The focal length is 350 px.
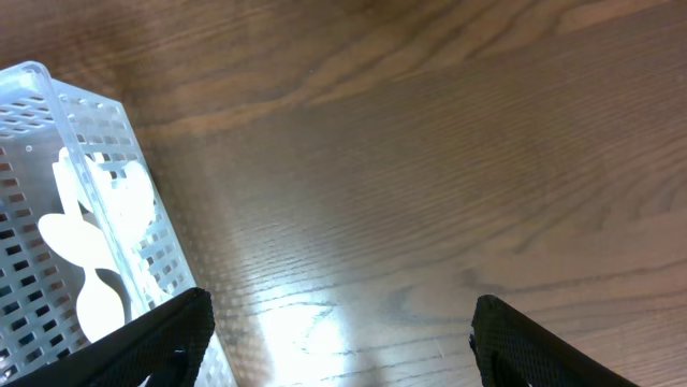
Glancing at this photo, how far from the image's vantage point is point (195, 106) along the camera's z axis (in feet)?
0.98

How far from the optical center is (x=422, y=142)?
0.30 metres

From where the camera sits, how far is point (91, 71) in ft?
0.96

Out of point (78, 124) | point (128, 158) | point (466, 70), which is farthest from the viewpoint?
point (466, 70)

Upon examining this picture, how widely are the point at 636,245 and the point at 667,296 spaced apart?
6.0cm

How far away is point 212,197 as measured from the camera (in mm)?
309

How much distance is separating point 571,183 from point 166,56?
1.213ft

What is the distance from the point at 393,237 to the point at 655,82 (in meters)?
0.26

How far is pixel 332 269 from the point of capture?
0.32 m

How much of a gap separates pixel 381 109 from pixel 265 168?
0.370ft

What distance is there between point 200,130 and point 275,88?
2.94 inches

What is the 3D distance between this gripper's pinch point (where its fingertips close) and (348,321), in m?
0.25

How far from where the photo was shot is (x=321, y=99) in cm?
29.8

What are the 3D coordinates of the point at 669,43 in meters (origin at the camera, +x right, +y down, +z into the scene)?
(0.279, -0.126, 0.294)

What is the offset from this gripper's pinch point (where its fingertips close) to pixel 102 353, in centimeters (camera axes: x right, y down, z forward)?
(-4.2, -0.6, -3.4)

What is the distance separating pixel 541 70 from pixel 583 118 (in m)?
0.06

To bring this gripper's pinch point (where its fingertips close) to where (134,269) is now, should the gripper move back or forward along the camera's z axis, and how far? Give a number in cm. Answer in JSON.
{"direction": "forward", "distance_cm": 13.7}

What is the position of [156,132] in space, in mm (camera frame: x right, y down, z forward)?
(-160, -51, 301)

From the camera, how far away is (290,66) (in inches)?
11.57

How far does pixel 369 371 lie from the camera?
332 millimetres

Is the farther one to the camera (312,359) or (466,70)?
(312,359)

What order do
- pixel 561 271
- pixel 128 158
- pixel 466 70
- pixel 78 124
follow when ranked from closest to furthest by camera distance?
pixel 78 124 → pixel 128 158 → pixel 466 70 → pixel 561 271

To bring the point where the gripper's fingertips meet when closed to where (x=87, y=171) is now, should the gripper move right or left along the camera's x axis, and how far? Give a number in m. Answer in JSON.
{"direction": "left", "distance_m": 0.160}

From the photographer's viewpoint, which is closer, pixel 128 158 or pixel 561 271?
pixel 128 158

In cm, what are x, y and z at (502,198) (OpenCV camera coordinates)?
(14.6, 0.6, 31.1)

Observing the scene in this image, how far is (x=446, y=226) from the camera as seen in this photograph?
31.4cm
